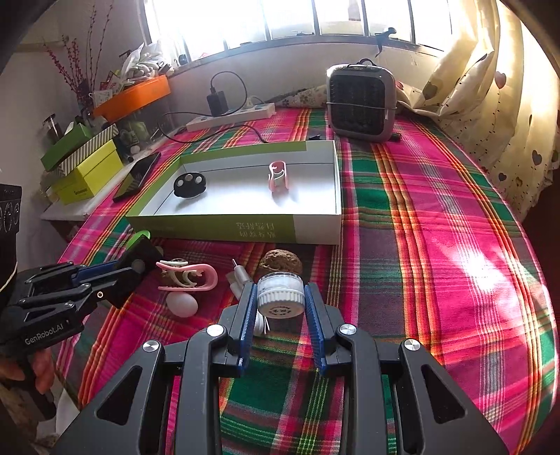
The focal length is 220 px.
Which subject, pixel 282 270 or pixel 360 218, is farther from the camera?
pixel 360 218

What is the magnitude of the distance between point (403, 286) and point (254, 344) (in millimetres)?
120

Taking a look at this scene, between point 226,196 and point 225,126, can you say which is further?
point 225,126

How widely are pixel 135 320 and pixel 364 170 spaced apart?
316 mm

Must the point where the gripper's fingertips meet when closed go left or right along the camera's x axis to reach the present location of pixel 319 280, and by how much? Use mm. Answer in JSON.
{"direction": "right", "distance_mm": 31}

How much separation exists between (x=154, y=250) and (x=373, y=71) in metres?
0.364

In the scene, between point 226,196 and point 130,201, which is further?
point 130,201

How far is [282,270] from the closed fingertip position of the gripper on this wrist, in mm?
24

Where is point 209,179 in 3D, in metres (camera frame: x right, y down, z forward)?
(-0.102, -0.083, 0.301)

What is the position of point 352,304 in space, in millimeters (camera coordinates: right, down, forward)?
(54, 51, 145)

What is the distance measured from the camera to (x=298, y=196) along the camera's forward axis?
23.8 cm

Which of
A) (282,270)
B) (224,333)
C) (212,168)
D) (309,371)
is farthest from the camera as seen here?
(212,168)

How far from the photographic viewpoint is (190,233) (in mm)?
208

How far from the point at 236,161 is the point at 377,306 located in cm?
26.2

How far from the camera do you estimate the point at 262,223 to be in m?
0.178

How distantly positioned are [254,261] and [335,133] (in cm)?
29.6

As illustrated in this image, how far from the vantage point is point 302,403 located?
0.336ft

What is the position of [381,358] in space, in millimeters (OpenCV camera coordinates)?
(39, 46, 64)

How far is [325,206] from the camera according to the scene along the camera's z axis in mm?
219

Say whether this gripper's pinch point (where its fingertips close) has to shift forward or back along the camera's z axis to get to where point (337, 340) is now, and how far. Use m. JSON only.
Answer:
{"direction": "back", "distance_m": 0.054}

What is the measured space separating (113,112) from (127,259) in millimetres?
631

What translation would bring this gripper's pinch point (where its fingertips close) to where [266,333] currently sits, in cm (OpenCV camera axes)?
(-1.0, 3.2, 1.1)

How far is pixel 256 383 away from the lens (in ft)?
0.381

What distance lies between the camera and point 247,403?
0.106 m

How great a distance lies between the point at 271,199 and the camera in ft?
0.790

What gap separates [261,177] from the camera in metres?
0.276

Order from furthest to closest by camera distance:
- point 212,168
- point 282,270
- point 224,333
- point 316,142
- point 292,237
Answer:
point 212,168 > point 316,142 > point 292,237 > point 282,270 > point 224,333
